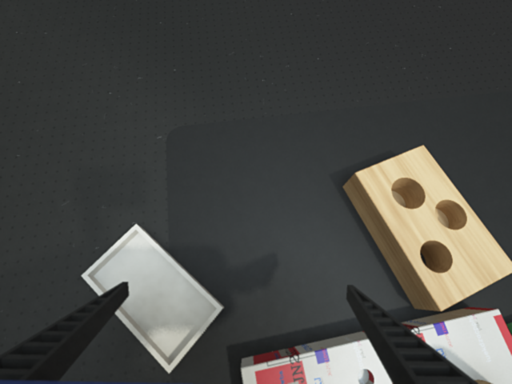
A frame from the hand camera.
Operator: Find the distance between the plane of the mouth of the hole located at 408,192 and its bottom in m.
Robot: 0.026 meters
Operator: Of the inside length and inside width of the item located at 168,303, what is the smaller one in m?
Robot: 0.043 meters
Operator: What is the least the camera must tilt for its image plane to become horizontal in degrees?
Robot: 21°
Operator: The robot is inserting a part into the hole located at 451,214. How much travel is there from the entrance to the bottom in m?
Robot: 0.018 meters
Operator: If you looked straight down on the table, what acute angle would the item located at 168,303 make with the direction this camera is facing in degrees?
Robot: 53°
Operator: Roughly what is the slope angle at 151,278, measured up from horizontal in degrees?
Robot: 0°
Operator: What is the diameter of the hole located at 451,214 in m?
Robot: 0.023 meters
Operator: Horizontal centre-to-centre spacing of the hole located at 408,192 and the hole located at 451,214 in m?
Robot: 0.032 meters
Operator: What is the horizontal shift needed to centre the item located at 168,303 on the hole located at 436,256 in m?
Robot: 0.196 meters
